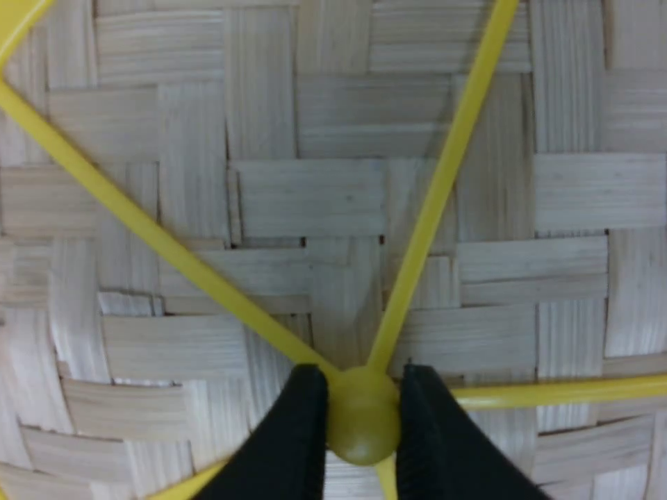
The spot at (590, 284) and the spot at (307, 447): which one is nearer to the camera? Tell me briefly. The spot at (307, 447), it seems.
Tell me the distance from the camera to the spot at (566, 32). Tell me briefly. Somewhere near 0.125 m.
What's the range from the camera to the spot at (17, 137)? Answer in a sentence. The spot at (17, 137) sits about 0.136 m away.
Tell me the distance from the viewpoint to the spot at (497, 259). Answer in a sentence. I'd estimate 0.136 m.
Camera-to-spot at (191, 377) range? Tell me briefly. Maybe 0.138 m.
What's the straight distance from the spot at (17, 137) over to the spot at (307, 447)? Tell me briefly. About 0.095 m apart.
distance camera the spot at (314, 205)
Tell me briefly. Looks like 0.134 m.
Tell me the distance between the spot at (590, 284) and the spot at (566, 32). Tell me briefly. Best guess: 0.053 m.
